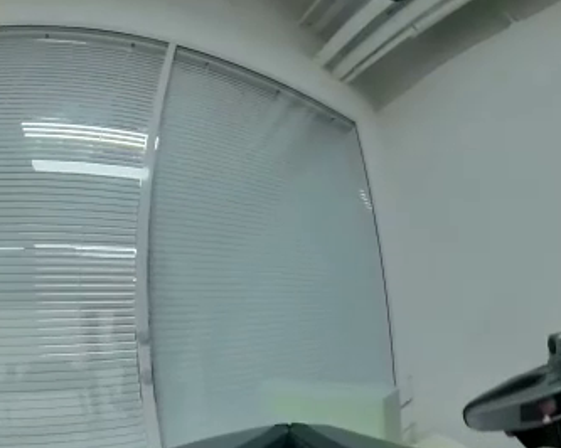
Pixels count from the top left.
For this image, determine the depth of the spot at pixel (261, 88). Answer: ~4.6 ft
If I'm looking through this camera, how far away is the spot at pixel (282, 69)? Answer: ~5.4 ft
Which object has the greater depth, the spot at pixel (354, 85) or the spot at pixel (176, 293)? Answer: the spot at pixel (354, 85)
